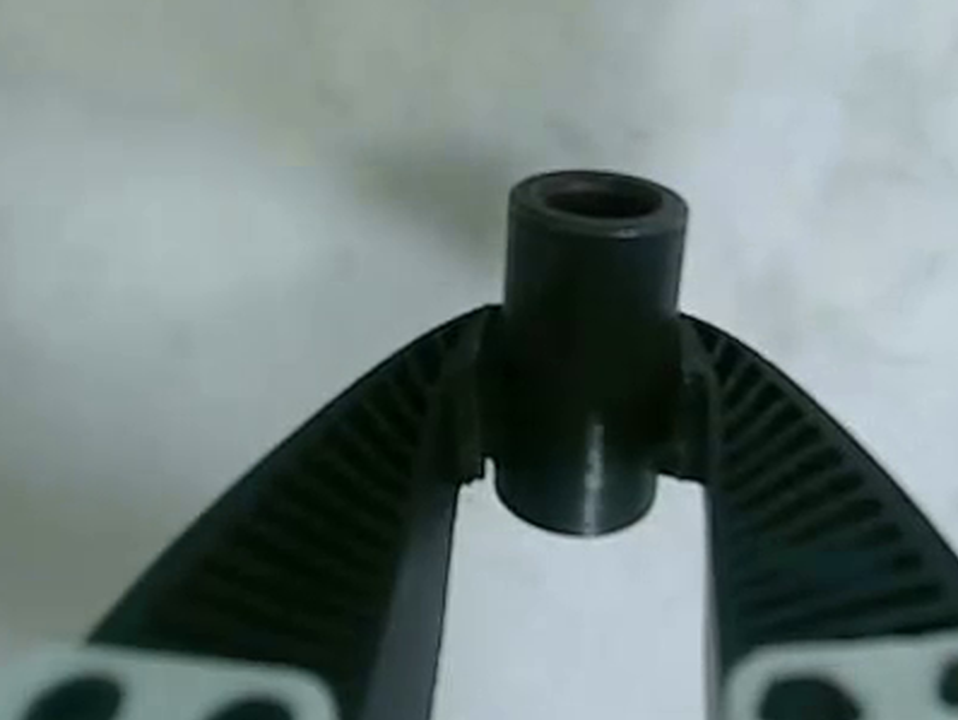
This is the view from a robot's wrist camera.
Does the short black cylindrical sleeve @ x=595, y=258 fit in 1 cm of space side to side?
no
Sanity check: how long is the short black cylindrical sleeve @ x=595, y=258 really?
It comes to about 4.2 cm.
